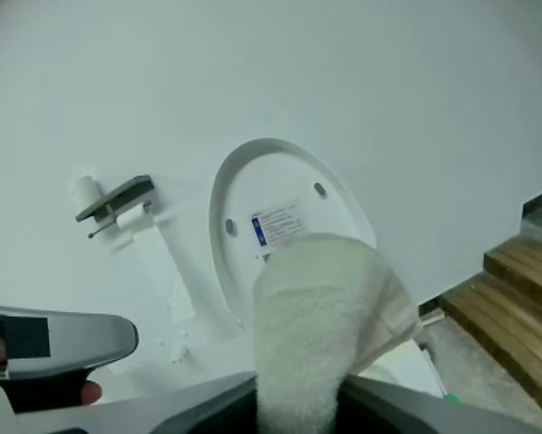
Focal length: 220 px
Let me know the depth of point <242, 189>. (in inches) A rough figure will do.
Estimated at 24 in.
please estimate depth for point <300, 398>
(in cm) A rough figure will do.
Maybe 6 cm.
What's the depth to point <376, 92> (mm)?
The camera is 705 mm from point <376, 92>.
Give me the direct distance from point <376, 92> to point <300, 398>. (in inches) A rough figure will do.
Close to 35 in.
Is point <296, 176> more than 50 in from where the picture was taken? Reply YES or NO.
NO
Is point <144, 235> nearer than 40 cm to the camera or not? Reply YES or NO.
NO
